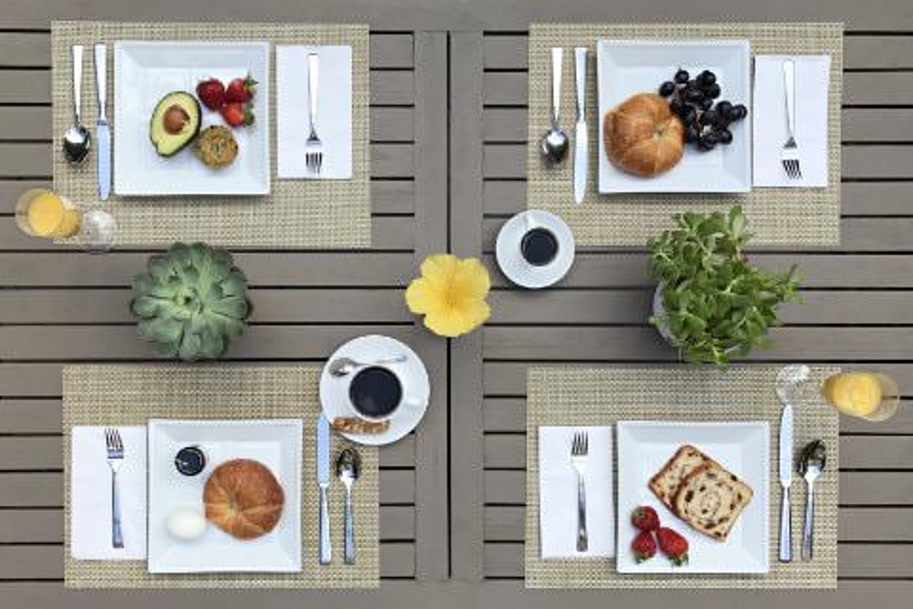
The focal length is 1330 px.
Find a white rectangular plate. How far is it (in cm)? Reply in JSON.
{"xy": [727, 453], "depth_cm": 193.7}
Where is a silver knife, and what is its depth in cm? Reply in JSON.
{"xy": [786, 484], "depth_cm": 193.2}
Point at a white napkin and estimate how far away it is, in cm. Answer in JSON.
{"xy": [803, 120], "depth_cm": 192.7}
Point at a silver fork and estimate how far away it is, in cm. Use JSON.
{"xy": [581, 486], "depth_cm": 192.7}
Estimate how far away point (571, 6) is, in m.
1.932
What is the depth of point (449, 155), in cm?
192.6
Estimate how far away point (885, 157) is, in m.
1.936
